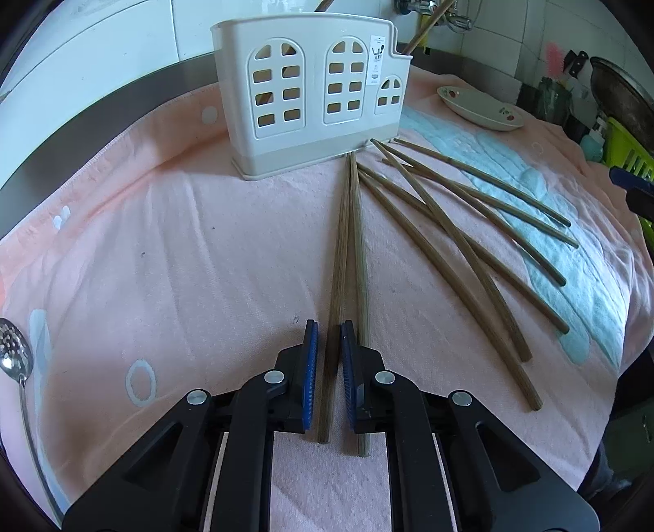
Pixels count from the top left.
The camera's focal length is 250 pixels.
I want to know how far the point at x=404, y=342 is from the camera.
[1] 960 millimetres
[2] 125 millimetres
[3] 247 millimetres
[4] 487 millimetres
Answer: [2]
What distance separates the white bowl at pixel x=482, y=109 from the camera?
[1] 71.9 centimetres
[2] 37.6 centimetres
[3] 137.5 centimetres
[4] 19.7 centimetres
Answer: [2]
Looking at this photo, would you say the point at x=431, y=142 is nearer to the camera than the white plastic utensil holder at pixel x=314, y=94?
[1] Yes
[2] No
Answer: [2]
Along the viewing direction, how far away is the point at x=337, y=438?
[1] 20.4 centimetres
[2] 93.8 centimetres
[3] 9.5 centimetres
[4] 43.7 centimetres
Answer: [3]
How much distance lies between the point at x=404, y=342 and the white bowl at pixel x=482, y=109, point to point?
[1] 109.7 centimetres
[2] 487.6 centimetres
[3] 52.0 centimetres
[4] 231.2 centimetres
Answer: [3]
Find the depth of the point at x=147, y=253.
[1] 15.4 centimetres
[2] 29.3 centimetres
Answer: [1]
